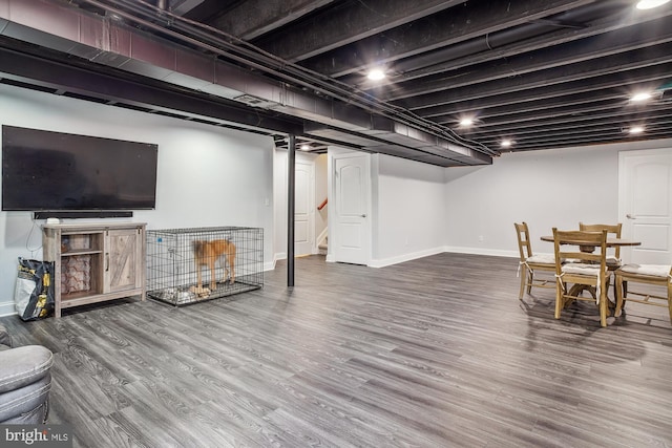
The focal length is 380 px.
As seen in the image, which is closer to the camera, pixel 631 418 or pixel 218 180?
pixel 631 418

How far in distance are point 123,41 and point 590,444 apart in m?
3.63

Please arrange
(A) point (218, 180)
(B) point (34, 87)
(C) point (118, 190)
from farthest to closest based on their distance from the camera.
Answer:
(A) point (218, 180) → (C) point (118, 190) → (B) point (34, 87)

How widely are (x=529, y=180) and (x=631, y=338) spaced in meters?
5.79

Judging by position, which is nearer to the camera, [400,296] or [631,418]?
[631,418]

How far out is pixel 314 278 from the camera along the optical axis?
6000 millimetres

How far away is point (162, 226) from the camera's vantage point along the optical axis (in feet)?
16.6

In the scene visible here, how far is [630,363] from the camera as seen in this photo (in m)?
2.79

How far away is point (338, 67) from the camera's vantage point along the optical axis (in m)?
3.37

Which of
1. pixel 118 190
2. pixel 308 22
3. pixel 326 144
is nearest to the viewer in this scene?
pixel 308 22

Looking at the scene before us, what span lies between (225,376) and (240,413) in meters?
0.51

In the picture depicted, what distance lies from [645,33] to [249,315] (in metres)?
4.18

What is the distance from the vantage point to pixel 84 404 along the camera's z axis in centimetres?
217

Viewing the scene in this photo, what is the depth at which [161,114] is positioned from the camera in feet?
16.2

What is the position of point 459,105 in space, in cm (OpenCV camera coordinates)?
(157, -151, 479)

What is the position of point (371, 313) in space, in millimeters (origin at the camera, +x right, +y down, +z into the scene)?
(385, 976, 4113)

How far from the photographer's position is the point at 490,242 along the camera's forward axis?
902 centimetres

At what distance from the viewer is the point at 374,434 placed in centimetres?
192

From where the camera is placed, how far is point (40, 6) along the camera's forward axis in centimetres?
217

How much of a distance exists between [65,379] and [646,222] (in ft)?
29.9

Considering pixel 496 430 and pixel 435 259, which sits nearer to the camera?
pixel 496 430

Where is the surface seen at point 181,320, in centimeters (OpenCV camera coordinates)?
(-156, 97, 378)

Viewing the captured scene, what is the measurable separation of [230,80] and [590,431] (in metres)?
3.49
